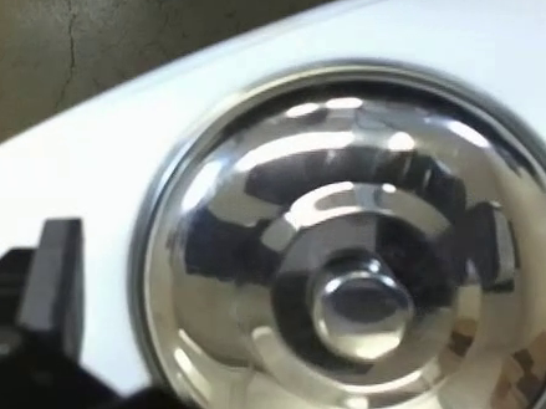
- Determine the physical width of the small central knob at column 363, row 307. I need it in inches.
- roughly 0.7 inches
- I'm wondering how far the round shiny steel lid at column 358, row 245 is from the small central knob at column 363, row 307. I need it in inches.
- Roughly 0.5 inches.
